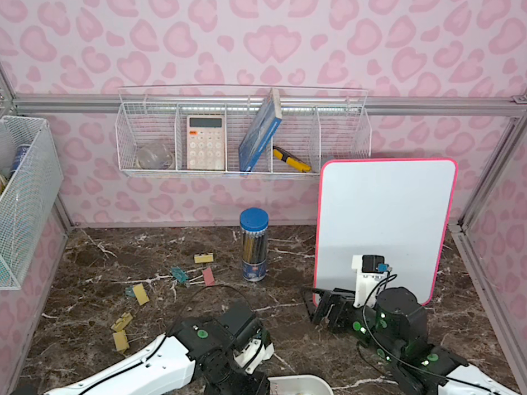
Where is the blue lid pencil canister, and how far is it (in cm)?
(254, 221), 96.6 cm
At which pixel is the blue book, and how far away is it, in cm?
(268, 121), 87.8 cm
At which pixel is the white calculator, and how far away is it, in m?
(206, 131), 0.960 m
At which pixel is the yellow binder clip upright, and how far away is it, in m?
(139, 290), 1.045 m
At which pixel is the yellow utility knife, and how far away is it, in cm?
(297, 163), 98.5 cm
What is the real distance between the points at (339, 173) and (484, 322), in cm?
53.9
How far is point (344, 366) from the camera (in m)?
0.94
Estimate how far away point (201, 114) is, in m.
0.97
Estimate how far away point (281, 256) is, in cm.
115.8
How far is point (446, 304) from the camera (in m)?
1.05
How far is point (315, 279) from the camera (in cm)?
95.4
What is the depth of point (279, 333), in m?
1.00
